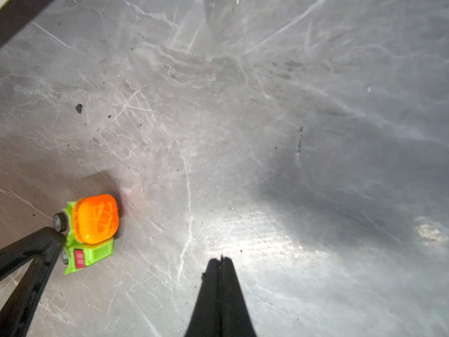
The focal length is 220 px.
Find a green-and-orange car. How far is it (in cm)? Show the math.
Location: (89, 216)
Endpoints: (82, 198), (94, 262)
Span in pixels = sqrt((94 - 82)^2 + (262 - 198)^2) = 65 px
Actual span: about 4.5 cm
Distance = focal length * actual span / span in pixels = 220 * 4.5 / 65 = 15.2 cm
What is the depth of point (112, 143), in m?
0.164
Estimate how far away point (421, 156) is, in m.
0.094
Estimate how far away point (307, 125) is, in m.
0.110
